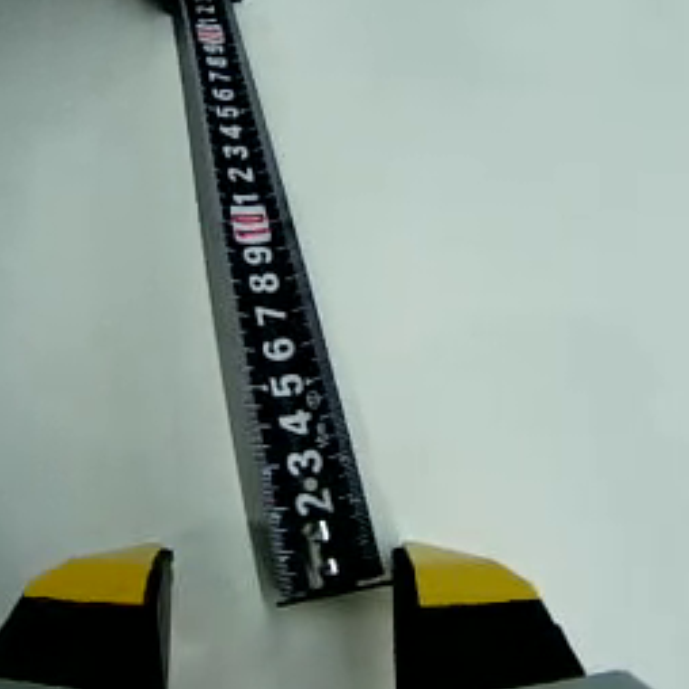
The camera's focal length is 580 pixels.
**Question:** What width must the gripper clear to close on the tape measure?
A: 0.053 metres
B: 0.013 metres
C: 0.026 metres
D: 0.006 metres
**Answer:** C: 0.026 metres

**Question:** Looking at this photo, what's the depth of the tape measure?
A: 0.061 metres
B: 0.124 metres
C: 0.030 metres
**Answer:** B: 0.124 metres

